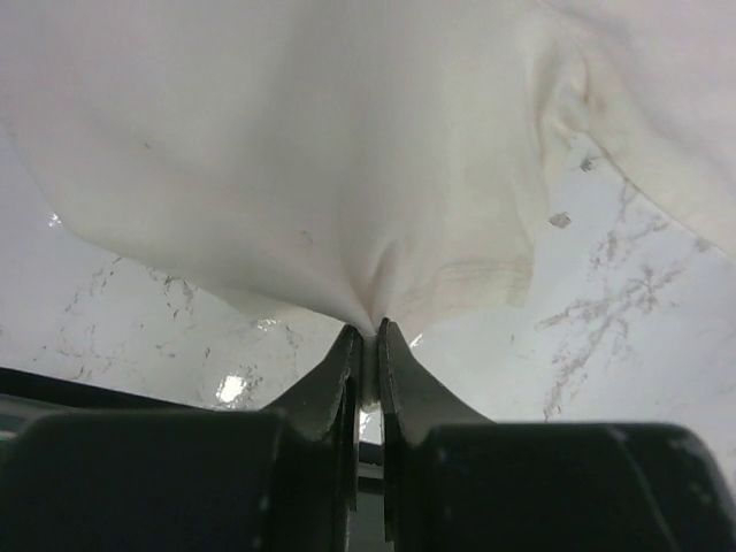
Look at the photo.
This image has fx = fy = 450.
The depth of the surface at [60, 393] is seventeen centimetres.
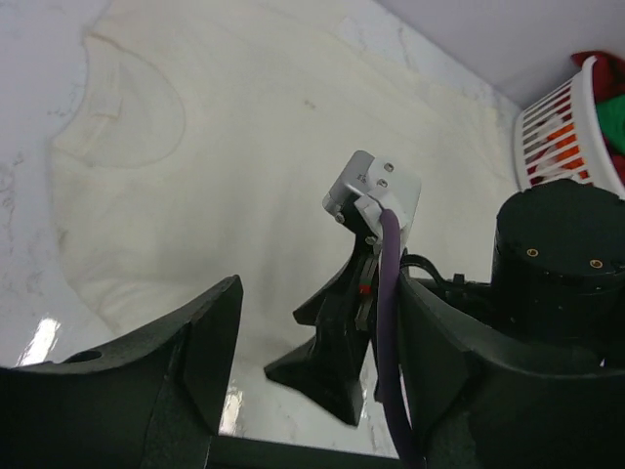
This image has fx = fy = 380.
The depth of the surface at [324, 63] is fifty-six centimetres.
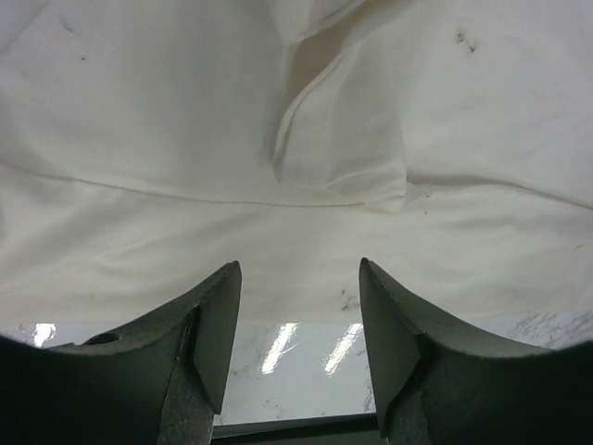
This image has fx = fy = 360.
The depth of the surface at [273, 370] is twenty-nine centimetres.
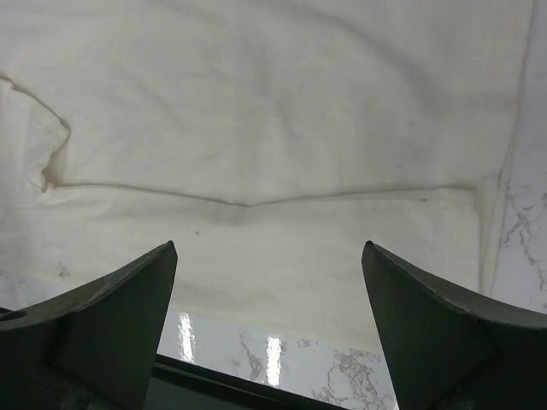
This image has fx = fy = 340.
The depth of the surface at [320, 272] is twenty-eight centimetres.
